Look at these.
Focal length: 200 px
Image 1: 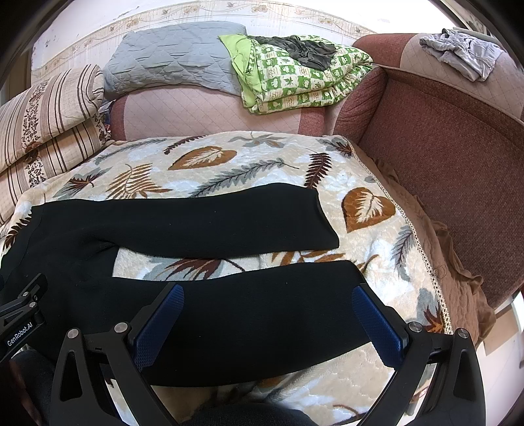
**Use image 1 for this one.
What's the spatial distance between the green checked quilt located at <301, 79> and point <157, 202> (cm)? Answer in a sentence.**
The actual distance between the green checked quilt located at <301, 79> and point <157, 202> is close to 51.0 centimetres.

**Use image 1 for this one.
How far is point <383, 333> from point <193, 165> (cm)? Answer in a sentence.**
The straight-line distance between point <383, 333> and point <193, 165> is 43.5 centimetres.

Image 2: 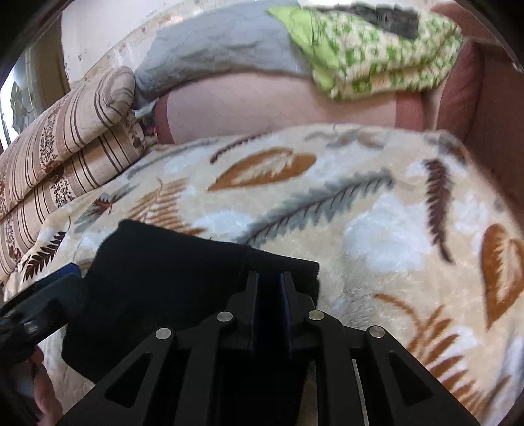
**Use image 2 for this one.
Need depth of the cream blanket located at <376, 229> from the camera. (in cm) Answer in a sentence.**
The scene depth at the cream blanket located at <376, 229> is 15.3 centimetres.

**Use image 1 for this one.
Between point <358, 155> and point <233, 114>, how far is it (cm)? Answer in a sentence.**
The straight-line distance between point <233, 114> and point <358, 155> is 41.5 centimetres.

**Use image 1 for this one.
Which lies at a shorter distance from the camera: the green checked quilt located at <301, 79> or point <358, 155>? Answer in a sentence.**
When the green checked quilt located at <301, 79> and point <358, 155> are compared by distance to the camera, the closer is the green checked quilt located at <301, 79>.

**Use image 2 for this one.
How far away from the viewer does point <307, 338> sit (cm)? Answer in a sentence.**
The distance between the camera and point <307, 338> comes out to 6.8 centimetres.

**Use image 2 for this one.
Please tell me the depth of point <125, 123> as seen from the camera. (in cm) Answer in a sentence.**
The distance between the lens and point <125, 123> is 36.9 centimetres.

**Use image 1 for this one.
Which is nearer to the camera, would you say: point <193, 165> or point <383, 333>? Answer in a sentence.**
From the camera's viewpoint, the closer of point <193, 165> and point <383, 333> is point <383, 333>.

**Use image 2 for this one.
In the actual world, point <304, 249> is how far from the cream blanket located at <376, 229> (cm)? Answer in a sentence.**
The real-world distance between point <304, 249> and the cream blanket located at <376, 229> is approximately 6.8 centimetres.

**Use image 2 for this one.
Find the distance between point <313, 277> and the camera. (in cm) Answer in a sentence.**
The camera sees point <313, 277> at a depth of 12.4 centimetres.

